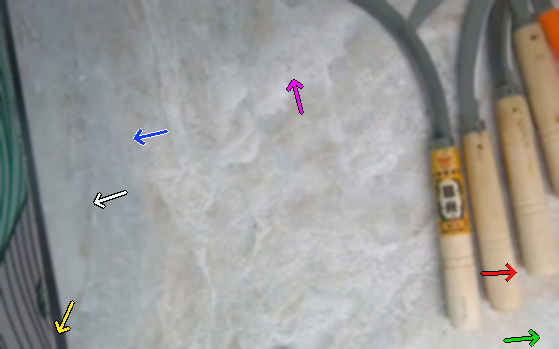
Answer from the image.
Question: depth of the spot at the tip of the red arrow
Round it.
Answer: 30 centimeters

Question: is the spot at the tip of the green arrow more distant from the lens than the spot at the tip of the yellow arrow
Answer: no

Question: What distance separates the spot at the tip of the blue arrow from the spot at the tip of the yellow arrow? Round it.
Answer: 17 centimeters

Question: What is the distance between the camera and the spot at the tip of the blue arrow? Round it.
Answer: 39 centimeters

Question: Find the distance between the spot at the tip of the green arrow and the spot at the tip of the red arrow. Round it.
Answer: 6 centimeters

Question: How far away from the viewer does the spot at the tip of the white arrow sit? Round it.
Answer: 40 centimeters

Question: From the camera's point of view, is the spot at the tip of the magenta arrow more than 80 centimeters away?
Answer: no

